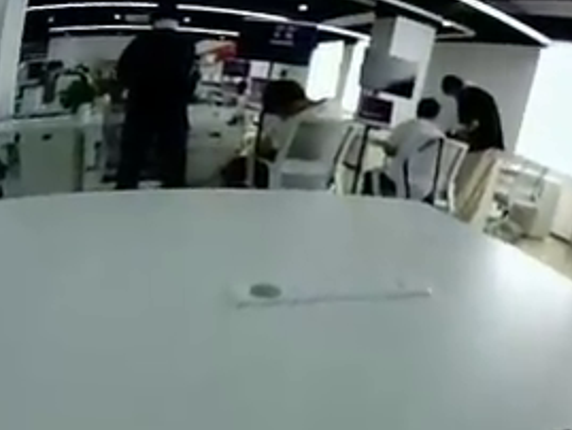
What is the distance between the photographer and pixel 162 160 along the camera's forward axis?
2682 mm

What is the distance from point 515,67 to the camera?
5196 millimetres

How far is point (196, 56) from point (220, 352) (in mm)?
2522

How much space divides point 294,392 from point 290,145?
7.619 feet

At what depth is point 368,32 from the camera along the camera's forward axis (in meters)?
6.17

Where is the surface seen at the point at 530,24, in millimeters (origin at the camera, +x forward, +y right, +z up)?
(5007, 3028, 2736)

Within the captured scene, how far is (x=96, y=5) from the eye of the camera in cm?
534.7

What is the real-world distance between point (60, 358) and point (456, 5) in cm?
619.3

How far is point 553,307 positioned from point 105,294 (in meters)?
0.70

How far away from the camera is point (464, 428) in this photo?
0.35 meters

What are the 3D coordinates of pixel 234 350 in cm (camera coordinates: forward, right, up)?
(44.3, -5.4, -13.5)

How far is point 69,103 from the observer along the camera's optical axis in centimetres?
317.5

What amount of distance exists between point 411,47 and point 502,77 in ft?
4.22

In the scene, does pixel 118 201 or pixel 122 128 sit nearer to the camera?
pixel 118 201

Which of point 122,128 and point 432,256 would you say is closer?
point 432,256

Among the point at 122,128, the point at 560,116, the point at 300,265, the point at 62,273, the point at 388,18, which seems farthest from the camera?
the point at 388,18

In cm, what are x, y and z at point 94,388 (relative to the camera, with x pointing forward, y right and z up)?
(35.6, -17.7, -14.3)

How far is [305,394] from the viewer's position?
38.4 centimetres

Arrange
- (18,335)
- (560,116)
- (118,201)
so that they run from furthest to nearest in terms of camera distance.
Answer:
(560,116) > (118,201) > (18,335)

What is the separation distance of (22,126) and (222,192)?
2.44 meters

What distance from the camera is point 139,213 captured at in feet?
2.84

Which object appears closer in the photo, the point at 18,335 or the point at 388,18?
the point at 18,335

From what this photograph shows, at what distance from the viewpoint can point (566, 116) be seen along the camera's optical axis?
4551 mm
